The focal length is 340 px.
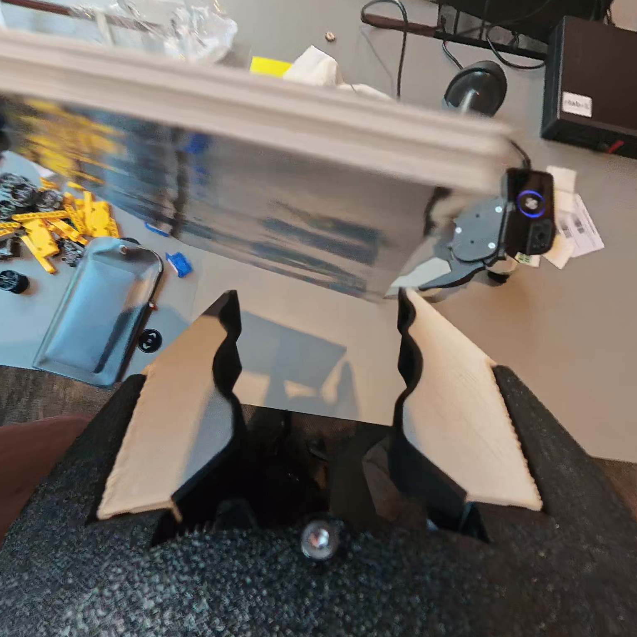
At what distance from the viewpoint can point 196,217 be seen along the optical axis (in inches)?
5.10

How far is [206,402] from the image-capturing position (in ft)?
0.264

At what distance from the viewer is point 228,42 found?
0.556m

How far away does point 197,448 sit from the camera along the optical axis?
6.9 centimetres

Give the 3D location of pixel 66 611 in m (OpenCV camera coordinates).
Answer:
(-0.035, 0.041, 0.047)

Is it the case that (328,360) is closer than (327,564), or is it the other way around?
(327,564)

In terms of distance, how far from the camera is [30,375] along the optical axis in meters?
1.106

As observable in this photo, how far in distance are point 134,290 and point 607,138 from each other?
711 mm

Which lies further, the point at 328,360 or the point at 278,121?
the point at 328,360

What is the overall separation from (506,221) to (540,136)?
272 millimetres

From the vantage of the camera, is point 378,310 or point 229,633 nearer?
point 229,633

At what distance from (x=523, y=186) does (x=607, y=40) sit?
26.9cm

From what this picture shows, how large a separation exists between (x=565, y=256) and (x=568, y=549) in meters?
0.525

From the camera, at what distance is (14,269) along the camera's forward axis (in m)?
0.494

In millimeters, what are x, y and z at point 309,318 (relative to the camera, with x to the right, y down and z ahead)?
(-11, 0, 426)

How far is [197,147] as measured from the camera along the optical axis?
73mm

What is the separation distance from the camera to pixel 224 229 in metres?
0.143

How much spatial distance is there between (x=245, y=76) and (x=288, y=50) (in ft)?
1.840

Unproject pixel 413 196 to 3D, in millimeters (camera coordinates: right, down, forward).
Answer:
(19, -24, 65)

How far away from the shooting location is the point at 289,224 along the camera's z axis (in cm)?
11.1

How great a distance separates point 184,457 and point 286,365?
34.7 centimetres
